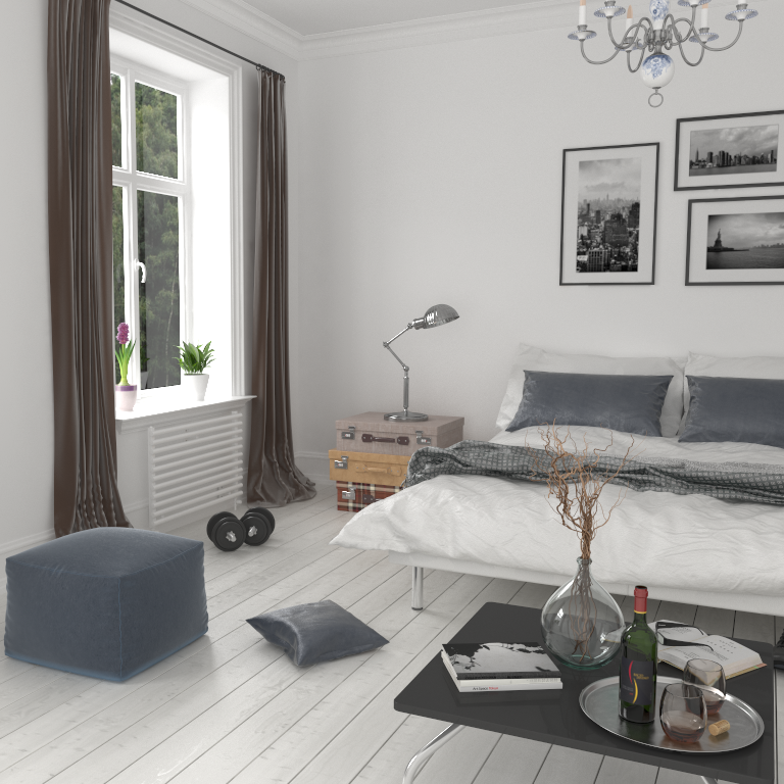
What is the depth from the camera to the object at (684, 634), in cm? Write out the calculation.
Opposite edges: (655, 635), (708, 635)
Actual size across the line of sight ≈ 14.0 cm
Size in the image = 708 - 655 = 53 px
Focal length ≈ 910 px
Distance = focal length × actual size / size in the image = 910 × 14.0 / 53 = 240.4 cm
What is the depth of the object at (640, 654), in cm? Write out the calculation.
Opposite edges: (638, 585), (637, 723)
Actual size across the line of sight ≈ 31.3 cm
Size in the image = √((638 - 637)² + (723 - 585)²) = 138 px
Distance = focal length × actual size / size in the image = 910 × 31.3 / 138 = 206.4 cm
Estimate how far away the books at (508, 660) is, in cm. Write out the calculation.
Opposite edges: (449, 661), (552, 660)
Actual size across the line of sight ≈ 26.3 cm
Size in the image = √((552 - 449)² + (661 - 660)²) = 103 px
Distance = focal length × actual size / size in the image = 910 × 26.3 / 103 = 232.4 cm
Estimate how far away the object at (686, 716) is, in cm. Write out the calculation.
Opposite edges: (682, 682), (682, 742)
Actual size across the line of sight ≈ 13.0 cm
Size in the image = 742 - 682 = 60 px
Distance = focal length × actual size / size in the image = 910 × 13.0 / 60 = 197.2 cm
